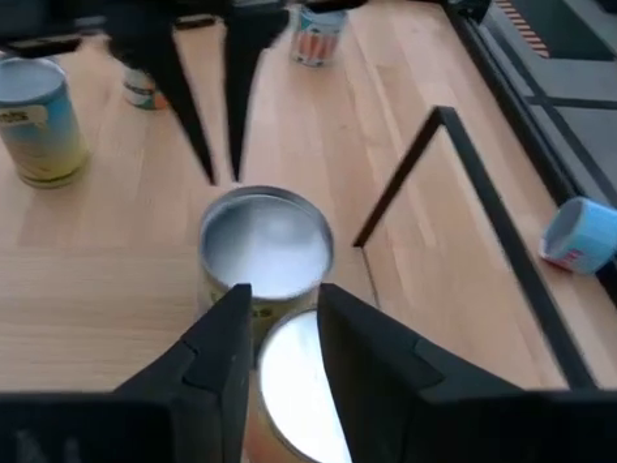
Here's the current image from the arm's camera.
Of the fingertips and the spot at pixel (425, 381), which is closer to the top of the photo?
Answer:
the fingertips
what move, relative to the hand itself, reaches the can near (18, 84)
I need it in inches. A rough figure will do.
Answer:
7 to the left, 2 up, 10 forward
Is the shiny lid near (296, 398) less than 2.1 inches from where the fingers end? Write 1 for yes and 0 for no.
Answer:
0
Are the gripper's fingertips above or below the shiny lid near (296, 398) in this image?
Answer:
above
